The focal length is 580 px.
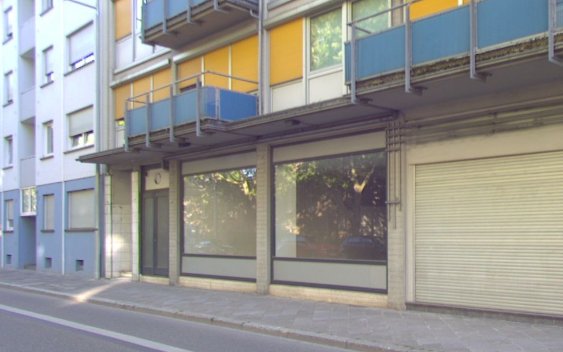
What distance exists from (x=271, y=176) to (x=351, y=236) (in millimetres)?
7983

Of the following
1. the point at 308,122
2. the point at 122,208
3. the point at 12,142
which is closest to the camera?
the point at 308,122

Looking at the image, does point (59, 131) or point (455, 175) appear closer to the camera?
point (455, 175)

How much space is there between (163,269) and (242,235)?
96.0 inches

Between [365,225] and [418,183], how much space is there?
36.6ft

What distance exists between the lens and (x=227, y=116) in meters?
13.1

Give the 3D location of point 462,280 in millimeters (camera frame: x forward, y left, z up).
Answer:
(9241, -3025, -1691)

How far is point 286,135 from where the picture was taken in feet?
41.8

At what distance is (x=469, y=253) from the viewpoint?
918 cm

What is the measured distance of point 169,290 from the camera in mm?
15726

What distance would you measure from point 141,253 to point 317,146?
8005 mm

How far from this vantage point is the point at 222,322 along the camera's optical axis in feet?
33.7

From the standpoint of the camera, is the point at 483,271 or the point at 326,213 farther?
the point at 326,213

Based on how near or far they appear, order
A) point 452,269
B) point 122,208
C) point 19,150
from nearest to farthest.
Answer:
point 452,269 → point 122,208 → point 19,150

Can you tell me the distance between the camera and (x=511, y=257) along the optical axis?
28.1 feet

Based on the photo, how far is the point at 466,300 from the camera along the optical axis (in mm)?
9124

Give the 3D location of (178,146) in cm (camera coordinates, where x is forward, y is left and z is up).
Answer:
(1458, 240, 65)

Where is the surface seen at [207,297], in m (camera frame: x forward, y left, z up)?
(13.47, 1.65, -2.72)

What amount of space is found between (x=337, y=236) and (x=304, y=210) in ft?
5.71

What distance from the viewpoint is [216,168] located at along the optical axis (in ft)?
49.5

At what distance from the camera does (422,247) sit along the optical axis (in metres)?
9.93

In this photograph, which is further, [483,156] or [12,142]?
[12,142]

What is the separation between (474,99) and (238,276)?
24.3ft
